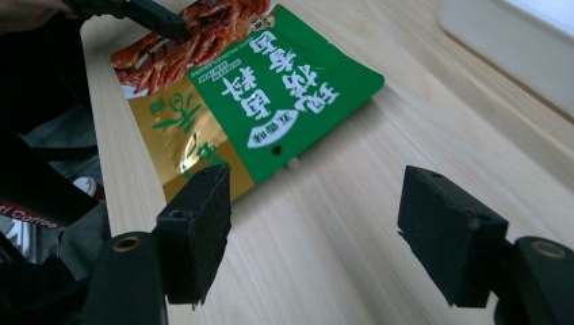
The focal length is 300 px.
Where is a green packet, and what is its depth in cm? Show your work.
Location: (240, 91)
Endpoints: (146, 145), (318, 34)
Apparent size = √((318 - 146)² + (145 - 34)²) = 205 px
Real size ≈ 16.1 cm
Depth = focal length × real size / apparent size = 300 × 16.1 / 205 = 23.6 cm
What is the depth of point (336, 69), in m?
0.21
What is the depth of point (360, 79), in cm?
19.5
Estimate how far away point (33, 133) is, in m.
1.24
